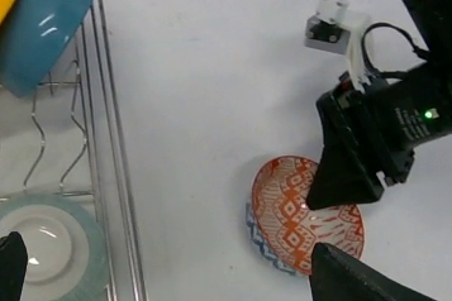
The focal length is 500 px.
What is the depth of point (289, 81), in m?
0.551
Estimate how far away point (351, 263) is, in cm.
12.2
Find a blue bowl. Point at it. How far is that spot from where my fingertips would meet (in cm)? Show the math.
Where the fingertips would meet: at (167, 252), depth ~ 14.9 cm
Blue bowl: at (29, 43), depth ~ 35.6 cm
Forward = object depth - fingertip depth = 35.6 - 14.9 = 20.7 cm
Right of the fingertips ~ -10.7 cm
Down from the fingertips ~ -12.6 cm
Straight-line distance = sqrt(forward**2 + right**2 + down**2) = sqrt(20.7**2 + (-10.7)**2 + (-12.6)**2) = 26.5 cm
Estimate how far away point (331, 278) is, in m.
0.127
